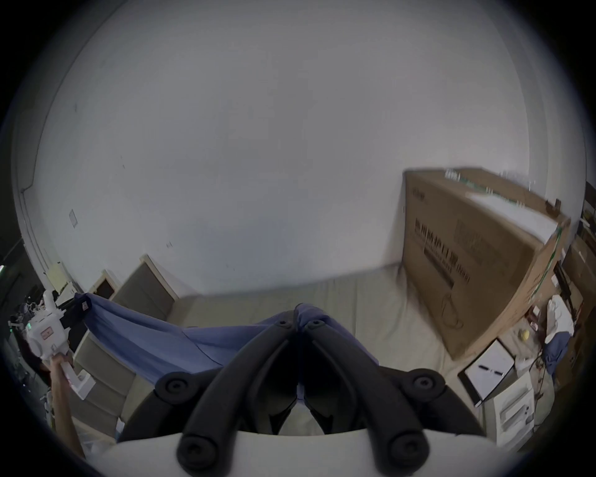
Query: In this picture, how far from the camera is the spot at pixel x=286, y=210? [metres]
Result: Approximately 0.742 metres.
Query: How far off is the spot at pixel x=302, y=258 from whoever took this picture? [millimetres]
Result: Approximately 863 millimetres.
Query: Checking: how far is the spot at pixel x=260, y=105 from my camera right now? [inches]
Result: Approximately 20.7 inches.
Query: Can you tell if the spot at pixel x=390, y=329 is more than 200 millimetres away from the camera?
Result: Yes.
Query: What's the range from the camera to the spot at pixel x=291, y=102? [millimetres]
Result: Approximately 520 millimetres.
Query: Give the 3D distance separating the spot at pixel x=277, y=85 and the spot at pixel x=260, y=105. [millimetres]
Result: Approximately 102 millimetres.
